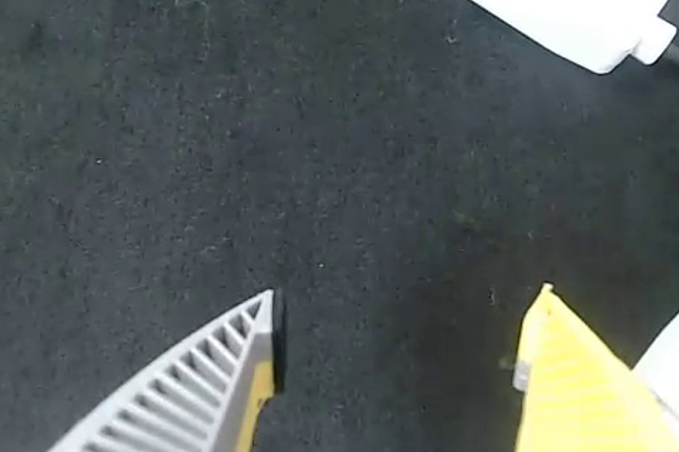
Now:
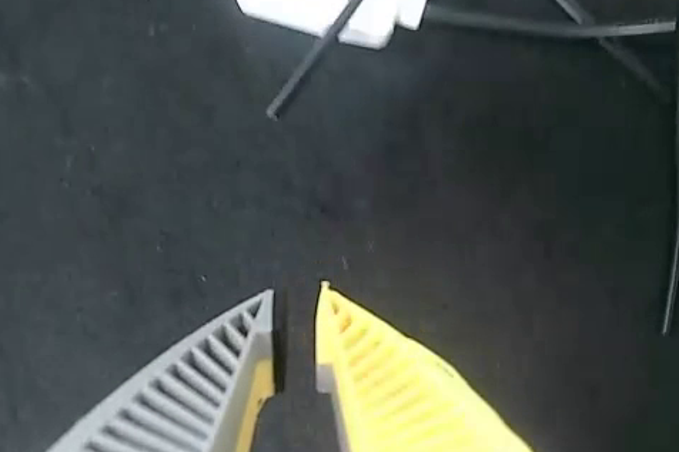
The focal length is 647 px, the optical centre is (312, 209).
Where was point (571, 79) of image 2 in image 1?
out of view
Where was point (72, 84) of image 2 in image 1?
[249, 21]
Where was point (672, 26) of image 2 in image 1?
out of view
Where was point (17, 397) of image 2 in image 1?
[60, 331]
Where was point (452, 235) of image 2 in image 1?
[637, 304]
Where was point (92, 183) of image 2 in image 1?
[233, 124]
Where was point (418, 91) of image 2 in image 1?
[634, 131]
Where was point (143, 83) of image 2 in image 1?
[325, 40]
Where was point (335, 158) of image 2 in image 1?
[516, 176]
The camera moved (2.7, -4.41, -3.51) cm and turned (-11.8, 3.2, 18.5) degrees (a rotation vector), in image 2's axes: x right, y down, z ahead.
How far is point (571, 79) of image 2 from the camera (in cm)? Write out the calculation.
Same point in image 1: out of view, so can't triangulate
Depth ≈ 20.0 cm
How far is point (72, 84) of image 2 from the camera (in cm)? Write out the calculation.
Same point in image 1: (249, 21)
Lens distortion: small
Corrected for the turn = (249, 21) rotated by (11.8, -3.2, -18.5) degrees = (121, -95)
Parallax in y = -95 − 84 = -179 px
Pixels from centre = -95 − 209 = -304 px
Depth = (focal length × move down − pixels from centre × move ahead) / parallax = (647 × (-4.41) − (-304) × (-3.51)) / (-179) = (-2853.27 − 1067.04) / (-179) = -3920.31 / (-179) = 21.9 cm
